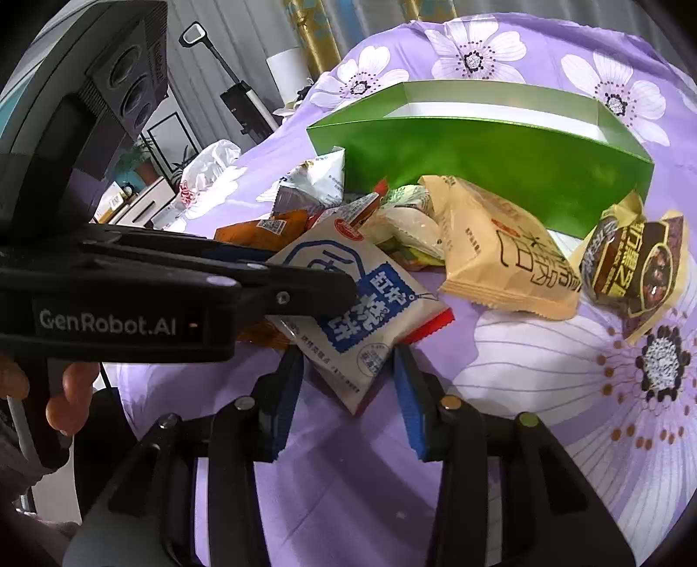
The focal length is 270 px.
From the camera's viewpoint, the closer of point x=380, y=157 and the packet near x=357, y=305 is the packet near x=357, y=305.
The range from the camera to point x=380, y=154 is 188 millimetres.
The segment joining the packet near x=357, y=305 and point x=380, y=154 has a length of 131 millimetres.
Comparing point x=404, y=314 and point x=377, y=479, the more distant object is point x=404, y=314.
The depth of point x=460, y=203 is 111 millimetres.
